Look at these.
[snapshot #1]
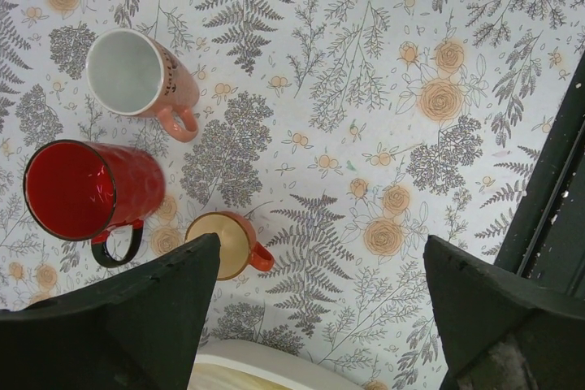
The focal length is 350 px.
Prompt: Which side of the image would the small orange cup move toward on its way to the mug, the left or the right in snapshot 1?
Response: Left

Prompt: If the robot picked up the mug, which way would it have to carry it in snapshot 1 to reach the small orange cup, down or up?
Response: Down

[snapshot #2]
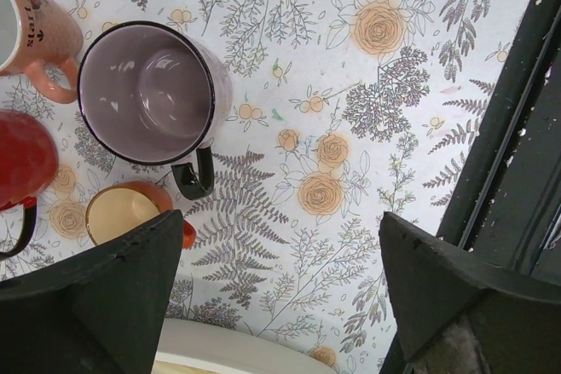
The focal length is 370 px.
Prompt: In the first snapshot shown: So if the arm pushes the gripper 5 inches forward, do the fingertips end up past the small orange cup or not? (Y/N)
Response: Y

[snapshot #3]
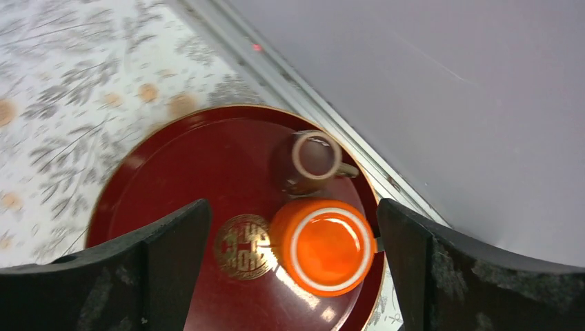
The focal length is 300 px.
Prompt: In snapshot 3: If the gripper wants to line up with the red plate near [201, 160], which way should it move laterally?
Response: Left

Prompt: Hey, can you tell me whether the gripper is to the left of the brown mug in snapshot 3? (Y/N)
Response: Y

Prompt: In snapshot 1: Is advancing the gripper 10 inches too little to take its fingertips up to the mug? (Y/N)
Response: N

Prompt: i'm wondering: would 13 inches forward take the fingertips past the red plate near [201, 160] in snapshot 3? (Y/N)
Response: Y

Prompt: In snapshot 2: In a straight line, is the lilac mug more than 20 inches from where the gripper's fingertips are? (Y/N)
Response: N

